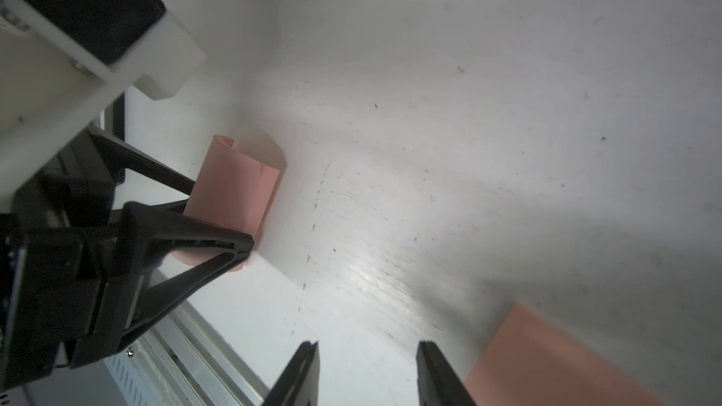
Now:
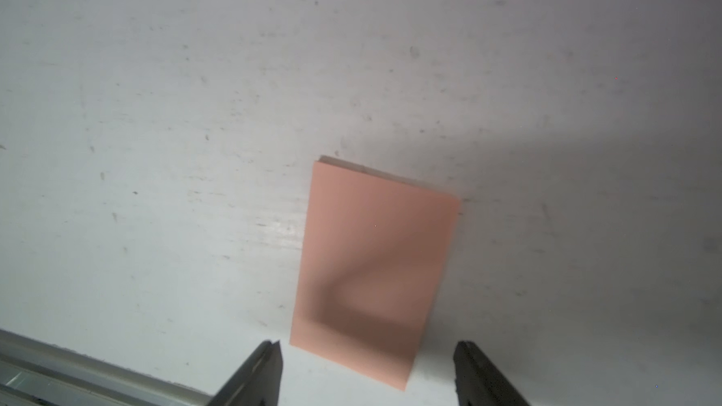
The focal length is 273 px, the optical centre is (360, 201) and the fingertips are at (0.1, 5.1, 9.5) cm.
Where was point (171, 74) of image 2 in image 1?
[406, 184]
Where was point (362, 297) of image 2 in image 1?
out of view
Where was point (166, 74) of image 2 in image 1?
[401, 182]
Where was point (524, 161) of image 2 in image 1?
out of view
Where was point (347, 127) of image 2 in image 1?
[557, 289]
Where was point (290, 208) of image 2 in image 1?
[469, 326]
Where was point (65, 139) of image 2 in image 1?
[299, 191]
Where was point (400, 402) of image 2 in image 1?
out of view
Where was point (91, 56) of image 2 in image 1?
[347, 148]
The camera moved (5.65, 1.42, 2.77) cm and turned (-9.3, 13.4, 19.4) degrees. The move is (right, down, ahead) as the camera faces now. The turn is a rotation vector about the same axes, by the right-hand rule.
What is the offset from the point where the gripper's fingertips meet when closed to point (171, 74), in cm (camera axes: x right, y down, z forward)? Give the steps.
In image 1: (406, 184)
Lens distortion: small
Without the rotation = (406, 184) rotated by (9.3, -13.4, -19.4) degrees = (327, 136)
Shift in x = 327 - 171 = 156 px
Pixels from centre = 327 - 360 = -33 px
Depth = (focal length * move right - pixels from centre * move ahead) / shift = (273 * 5.65 - (-33) * 2.77) / 156 = (1542.45 - (-91.41)) / 156 = 1633.86 / 156 = 10.5 cm
Right of the camera ~ -7.3 cm
Down from the camera ~ -4.5 cm
Offset = (right, down, depth) - fingertips = (-7.3, -4.5, 10.5) - (0.1, 5.1, 9.5) = (-7.4, -9.6, 1.0) cm
If I closed now, would that point be between the fingertips? no
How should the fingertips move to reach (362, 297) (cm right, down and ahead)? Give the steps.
In image 1: out of view, so can't triangulate
Depth by eye ~ 10.8 cm
Right of the camera ~ 0.1 cm
Down from the camera ~ 3.5 cm
Offset = (right, down, depth) - fingertips = (0.1, 3.5, 10.8) - (0.1, 5.1, 9.5) = (0.0, -1.6, 1.3) cm
If I closed now, would that point be between the fingertips? no
